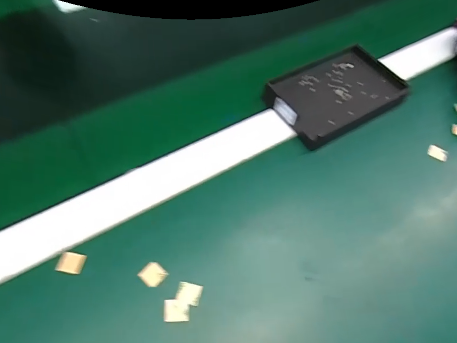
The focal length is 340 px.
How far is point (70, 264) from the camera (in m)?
0.272
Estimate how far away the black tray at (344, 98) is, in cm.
38.0
